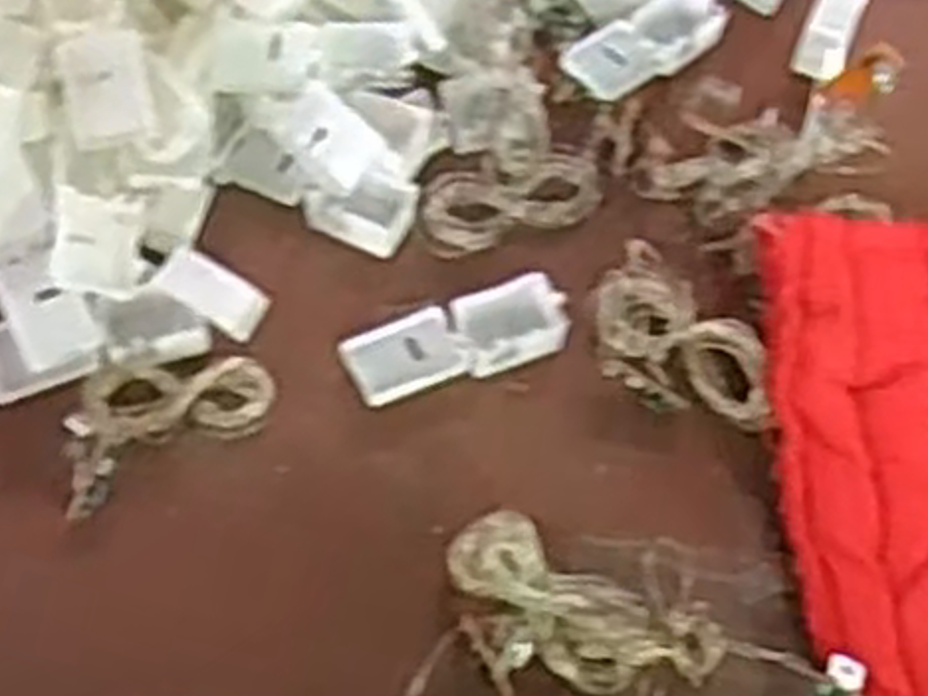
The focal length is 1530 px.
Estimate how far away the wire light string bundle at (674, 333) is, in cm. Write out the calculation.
Edge pixels: (597, 285), (769, 425)
Physical span ≈ 5.6 cm
Span in the image = √((769 − 597)² + (425 − 285)²) = 222 px
Depth = focal length × physical span / span in the image = 1530 × 5.6 / 222 = 38.6 cm
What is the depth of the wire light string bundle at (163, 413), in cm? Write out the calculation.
Edge pixels: (69, 483), (274, 378)
Physical span ≈ 5.6 cm
Span in the image = √((274 − 69)² + (483 − 378)²) = 230 px
Depth = focal length × physical span / span in the image = 1530 × 5.6 / 230 = 37.3 cm
